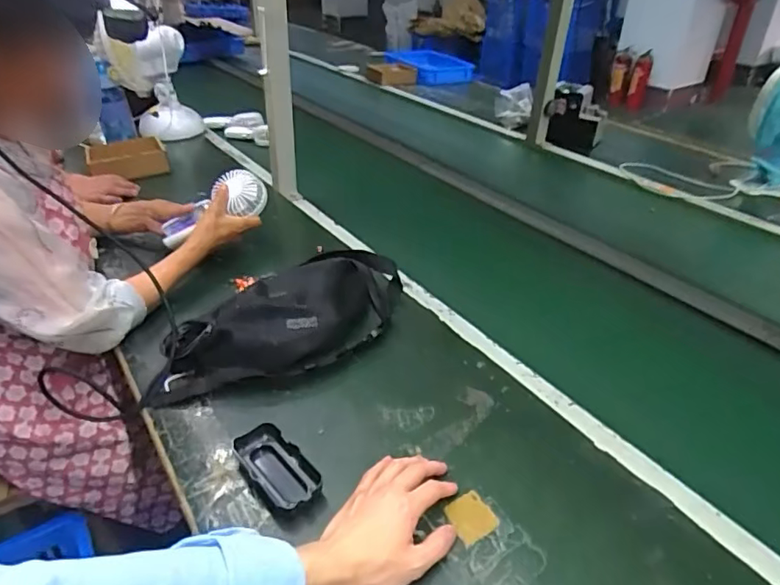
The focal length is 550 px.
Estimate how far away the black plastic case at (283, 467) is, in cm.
57.5
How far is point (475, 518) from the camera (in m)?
0.543
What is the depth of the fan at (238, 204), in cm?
92.2
